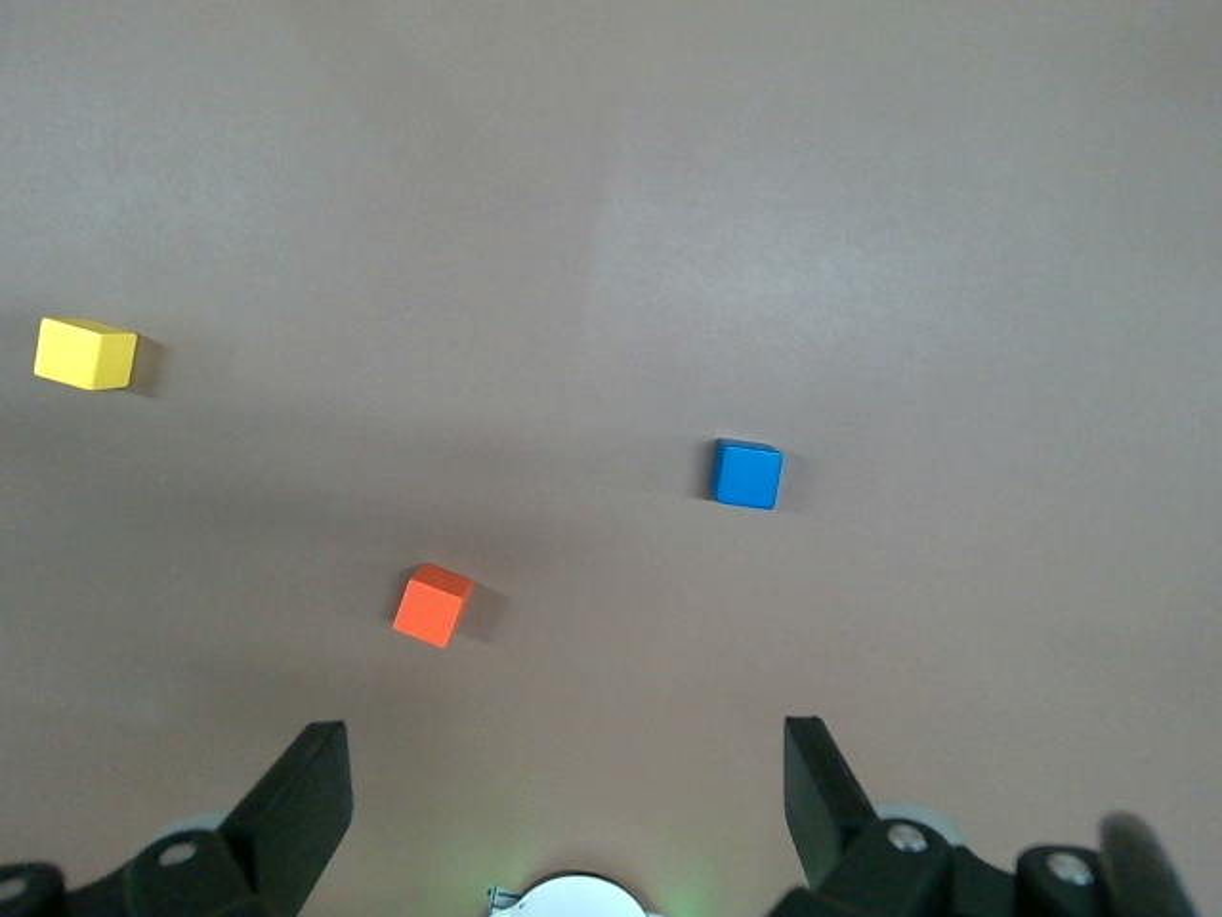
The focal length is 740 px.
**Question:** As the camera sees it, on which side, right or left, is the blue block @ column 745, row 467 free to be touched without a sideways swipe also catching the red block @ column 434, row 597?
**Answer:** right

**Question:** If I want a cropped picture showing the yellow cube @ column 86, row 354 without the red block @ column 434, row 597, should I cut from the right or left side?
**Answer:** right

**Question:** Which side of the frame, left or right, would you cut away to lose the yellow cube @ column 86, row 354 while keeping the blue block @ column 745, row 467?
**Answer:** left

